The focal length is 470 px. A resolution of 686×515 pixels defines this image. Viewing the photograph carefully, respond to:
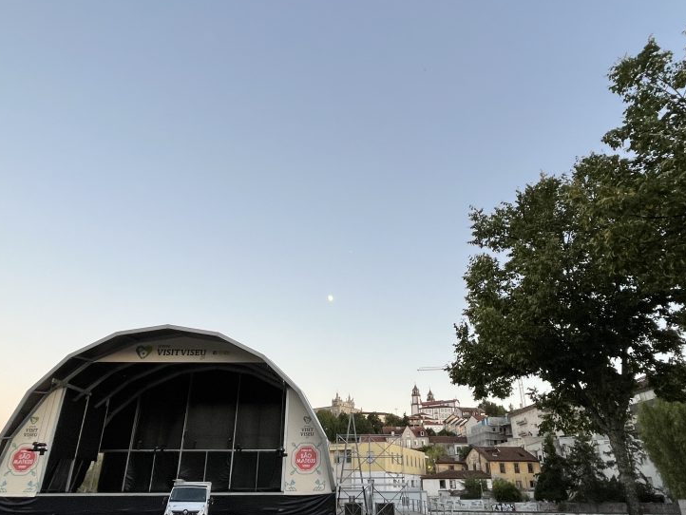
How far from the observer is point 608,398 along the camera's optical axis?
30.5 ft

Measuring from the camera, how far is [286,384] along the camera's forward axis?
26991 mm

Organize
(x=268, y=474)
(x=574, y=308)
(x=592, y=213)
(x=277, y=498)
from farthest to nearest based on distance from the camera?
(x=268, y=474)
(x=277, y=498)
(x=574, y=308)
(x=592, y=213)

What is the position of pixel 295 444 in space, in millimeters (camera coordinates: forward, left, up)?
(25843, 2570, -10364)

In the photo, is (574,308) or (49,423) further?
(49,423)

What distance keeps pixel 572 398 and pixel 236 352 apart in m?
20.3

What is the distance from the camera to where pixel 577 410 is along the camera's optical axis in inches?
458

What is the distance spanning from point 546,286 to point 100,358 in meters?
25.7

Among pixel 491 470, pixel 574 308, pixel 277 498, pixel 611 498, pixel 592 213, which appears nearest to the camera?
pixel 592 213

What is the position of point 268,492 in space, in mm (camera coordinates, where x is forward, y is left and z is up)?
(25405, 4035, -12852)

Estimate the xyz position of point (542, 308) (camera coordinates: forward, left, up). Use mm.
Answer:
(8944, -3826, -992)

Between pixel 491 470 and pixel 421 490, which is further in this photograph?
pixel 491 470

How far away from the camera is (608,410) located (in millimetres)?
9332

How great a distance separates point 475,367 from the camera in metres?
10.6

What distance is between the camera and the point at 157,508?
24.7 m

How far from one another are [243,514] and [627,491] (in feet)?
69.4

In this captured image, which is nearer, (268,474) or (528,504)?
(268,474)

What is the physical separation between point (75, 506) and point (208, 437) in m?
8.28

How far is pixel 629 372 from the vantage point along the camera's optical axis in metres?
9.37

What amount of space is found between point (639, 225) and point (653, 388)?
5.42 metres

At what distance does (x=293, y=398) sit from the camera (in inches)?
1073

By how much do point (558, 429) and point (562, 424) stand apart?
47cm

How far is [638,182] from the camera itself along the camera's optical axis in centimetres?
686
